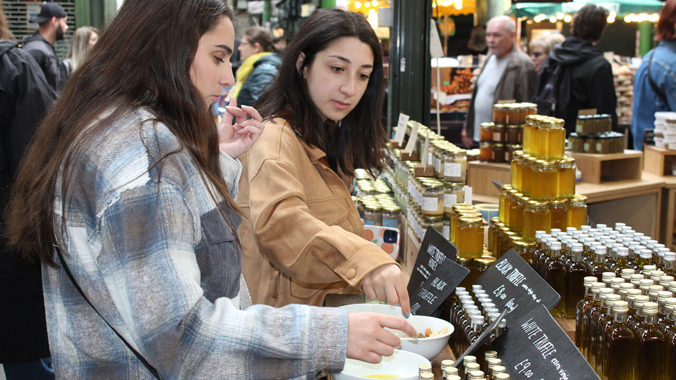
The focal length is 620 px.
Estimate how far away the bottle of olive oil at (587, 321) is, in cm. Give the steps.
Endpoints: (599, 282), (583, 355)
Real size ≈ 20.0 cm
Size in pixels = sqrt((599 - 583)^2 + (355 - 282)^2) = 75 px
Depth = focal length * real size / size in pixels = 620 * 20.0 / 75 = 165.3 cm
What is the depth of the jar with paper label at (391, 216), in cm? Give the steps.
Endpoints: (391, 204), (391, 227)
Real size ≈ 11.2 cm
Size in pixels = 227 - 204 = 23 px
Depth = focal length * real size / size in pixels = 620 * 11.2 / 23 = 301.9 cm
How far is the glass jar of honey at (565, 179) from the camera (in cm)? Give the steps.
Endpoints: (566, 156), (567, 198)
Real size ≈ 17.1 cm
Size in pixels = sqrt((567 - 566)^2 + (198 - 156)^2) = 42 px
Depth = focal length * real size / size in pixels = 620 * 17.1 / 42 = 252.4 cm
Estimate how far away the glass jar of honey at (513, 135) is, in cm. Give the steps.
Endpoints: (514, 124), (514, 144)
Real size ≈ 13.1 cm
Size in pixels = 144 - 124 = 20 px
Depth = focal length * real size / size in pixels = 620 * 13.1 / 20 = 406.1 cm
